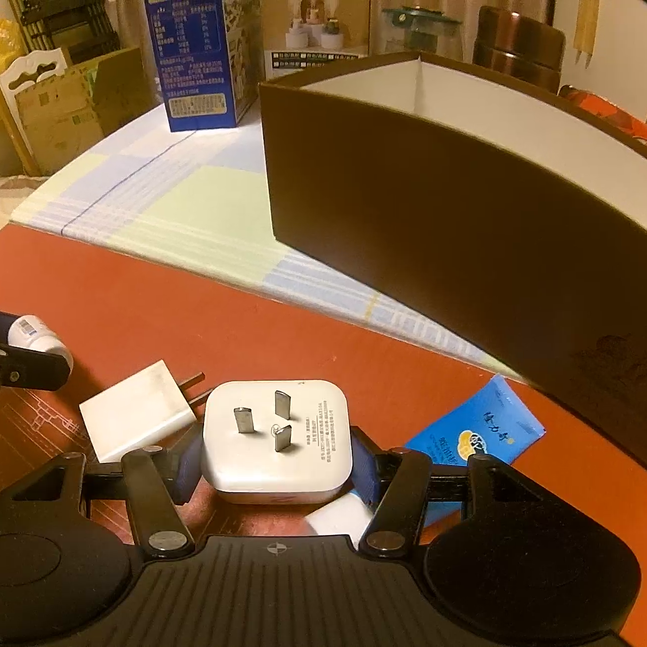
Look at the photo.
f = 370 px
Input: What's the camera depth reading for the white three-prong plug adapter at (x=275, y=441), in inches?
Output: 4.6 inches.
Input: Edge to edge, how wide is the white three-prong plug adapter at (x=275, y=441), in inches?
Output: 2.0 inches.
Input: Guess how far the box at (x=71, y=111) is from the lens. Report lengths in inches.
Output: 32.3 inches.
